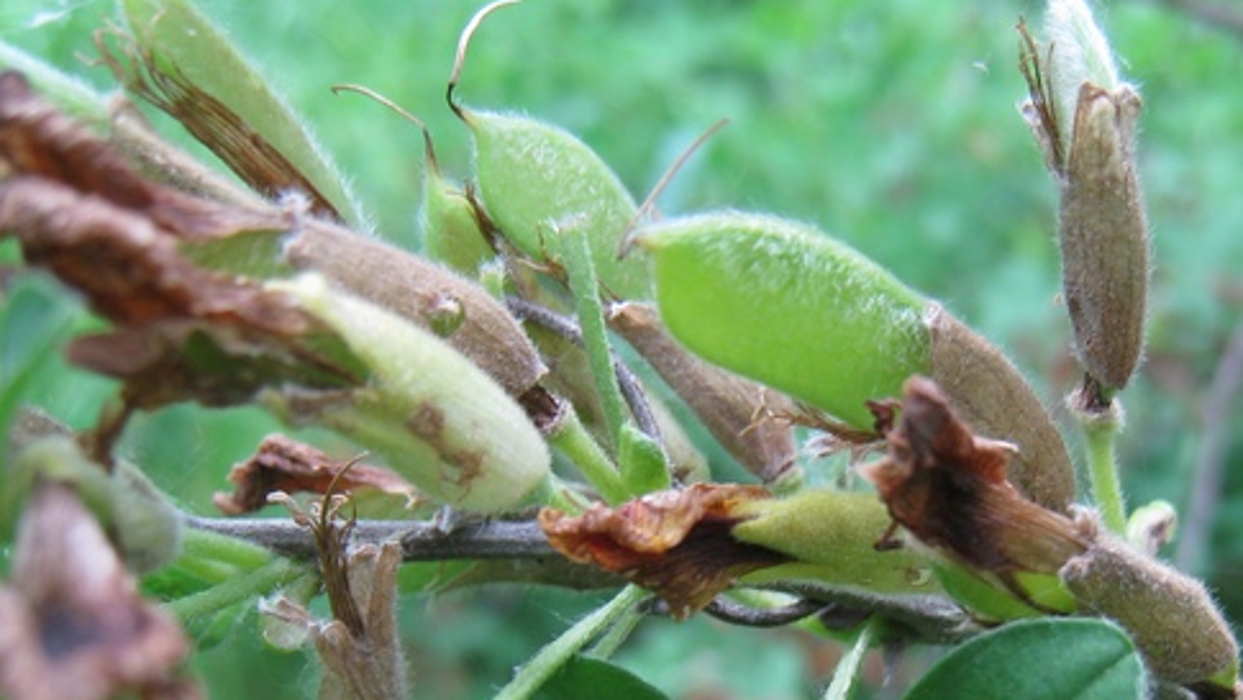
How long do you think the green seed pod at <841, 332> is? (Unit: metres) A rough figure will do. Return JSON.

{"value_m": 0.03}

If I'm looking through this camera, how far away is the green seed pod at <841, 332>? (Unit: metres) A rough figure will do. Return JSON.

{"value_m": 0.11}

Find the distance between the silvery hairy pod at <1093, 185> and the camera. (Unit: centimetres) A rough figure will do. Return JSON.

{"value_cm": 11}

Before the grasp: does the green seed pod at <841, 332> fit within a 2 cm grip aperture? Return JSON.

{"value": true}

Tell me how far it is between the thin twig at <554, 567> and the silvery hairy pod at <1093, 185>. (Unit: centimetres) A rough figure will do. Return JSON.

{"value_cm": 4}

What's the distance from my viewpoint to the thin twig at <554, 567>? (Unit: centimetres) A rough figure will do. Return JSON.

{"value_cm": 11}

